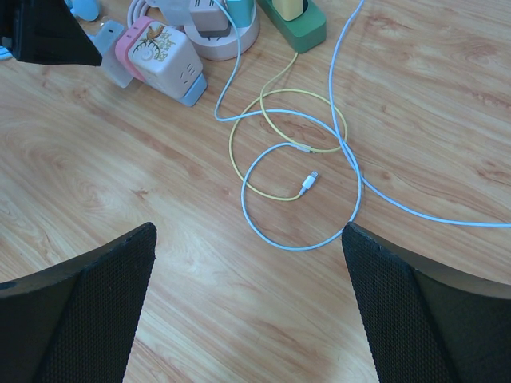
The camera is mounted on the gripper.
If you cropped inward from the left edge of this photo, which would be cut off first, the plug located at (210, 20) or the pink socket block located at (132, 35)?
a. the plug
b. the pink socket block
b. the pink socket block

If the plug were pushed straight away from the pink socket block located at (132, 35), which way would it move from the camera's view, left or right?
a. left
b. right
b. right

